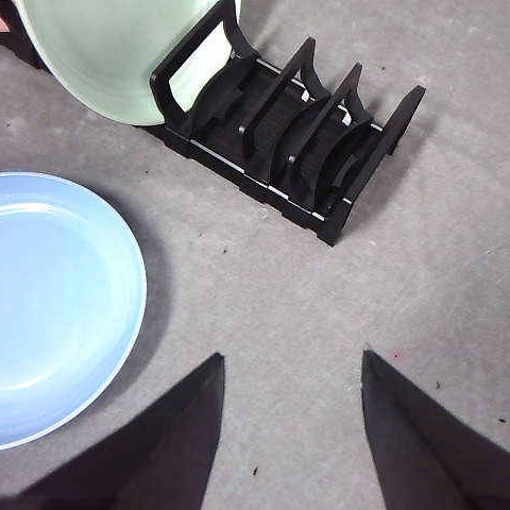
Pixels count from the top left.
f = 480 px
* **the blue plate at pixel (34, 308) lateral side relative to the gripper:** Left
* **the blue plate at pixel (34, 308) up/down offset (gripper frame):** 0.09 meters down
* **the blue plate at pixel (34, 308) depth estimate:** 0.35 meters
